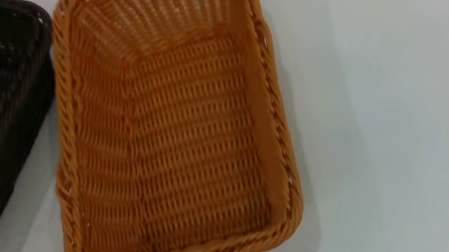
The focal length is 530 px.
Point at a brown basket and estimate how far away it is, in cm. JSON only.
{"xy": [179, 178], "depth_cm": 51.9}
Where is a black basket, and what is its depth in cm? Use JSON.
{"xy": [22, 66], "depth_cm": 50.5}
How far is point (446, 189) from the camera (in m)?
0.479
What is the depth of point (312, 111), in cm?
52.8
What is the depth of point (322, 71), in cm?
54.1
